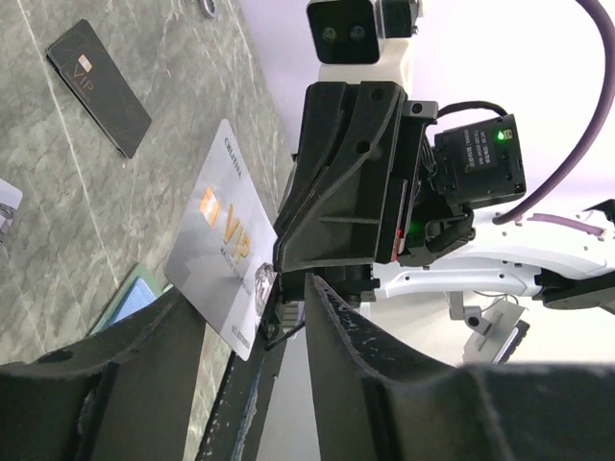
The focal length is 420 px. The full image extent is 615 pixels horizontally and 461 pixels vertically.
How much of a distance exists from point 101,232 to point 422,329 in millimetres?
1319

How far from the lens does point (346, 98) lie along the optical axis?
0.239 m

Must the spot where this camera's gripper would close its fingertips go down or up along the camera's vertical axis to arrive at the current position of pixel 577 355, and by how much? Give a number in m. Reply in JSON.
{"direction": "down", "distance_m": 0.388}

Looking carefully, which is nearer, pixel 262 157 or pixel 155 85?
pixel 155 85

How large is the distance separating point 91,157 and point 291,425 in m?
0.502

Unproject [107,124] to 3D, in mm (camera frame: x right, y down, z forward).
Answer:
(-158, -84, 313)

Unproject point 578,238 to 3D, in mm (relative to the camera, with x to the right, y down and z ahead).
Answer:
(265, 8, 427)

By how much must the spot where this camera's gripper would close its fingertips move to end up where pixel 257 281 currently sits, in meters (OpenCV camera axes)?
(-0.002, 0.003, 0.021)

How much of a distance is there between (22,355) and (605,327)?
1.513 m

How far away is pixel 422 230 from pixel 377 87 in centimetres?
15.6

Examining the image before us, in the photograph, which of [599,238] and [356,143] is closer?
[356,143]

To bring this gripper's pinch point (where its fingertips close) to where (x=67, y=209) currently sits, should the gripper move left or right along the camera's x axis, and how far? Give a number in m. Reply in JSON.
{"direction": "left", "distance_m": 0.147}

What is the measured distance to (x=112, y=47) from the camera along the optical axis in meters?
0.333

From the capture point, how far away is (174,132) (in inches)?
16.02

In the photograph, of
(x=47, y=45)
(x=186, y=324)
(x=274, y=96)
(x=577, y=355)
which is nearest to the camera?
(x=186, y=324)

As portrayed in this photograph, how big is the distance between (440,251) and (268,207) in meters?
0.317

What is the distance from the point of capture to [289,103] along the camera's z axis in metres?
0.732

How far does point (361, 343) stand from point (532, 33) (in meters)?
0.674

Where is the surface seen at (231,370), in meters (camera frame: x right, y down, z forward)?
(-0.089, 0.161, 0.471)

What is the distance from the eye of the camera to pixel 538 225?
0.422m

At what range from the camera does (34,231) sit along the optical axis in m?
0.247

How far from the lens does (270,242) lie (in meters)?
0.180

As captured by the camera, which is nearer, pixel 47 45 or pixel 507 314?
pixel 47 45

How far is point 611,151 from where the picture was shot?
746 mm

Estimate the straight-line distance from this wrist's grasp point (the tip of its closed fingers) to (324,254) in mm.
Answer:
73

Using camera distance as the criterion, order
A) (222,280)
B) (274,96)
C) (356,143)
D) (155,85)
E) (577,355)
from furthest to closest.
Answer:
(577,355) > (274,96) > (155,85) > (356,143) > (222,280)

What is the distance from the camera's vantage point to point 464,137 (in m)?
0.296
